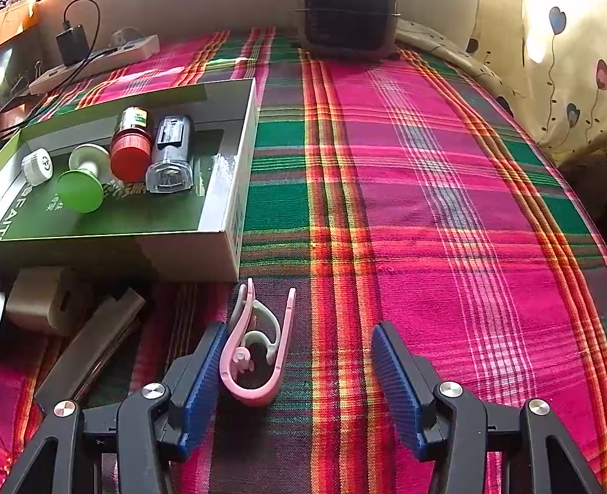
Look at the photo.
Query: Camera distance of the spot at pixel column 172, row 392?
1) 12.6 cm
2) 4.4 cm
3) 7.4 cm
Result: 3
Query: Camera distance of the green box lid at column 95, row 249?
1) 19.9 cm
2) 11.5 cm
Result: 2
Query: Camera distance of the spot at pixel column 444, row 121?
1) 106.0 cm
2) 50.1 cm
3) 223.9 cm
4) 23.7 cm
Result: 4
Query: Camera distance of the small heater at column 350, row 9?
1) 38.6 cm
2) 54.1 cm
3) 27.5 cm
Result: 3
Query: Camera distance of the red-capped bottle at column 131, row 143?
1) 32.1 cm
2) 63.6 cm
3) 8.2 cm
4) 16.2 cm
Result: 4
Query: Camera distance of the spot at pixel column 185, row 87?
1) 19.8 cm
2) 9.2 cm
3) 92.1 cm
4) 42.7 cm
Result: 1
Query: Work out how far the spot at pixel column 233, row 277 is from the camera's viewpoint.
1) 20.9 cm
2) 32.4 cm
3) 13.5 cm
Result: 3
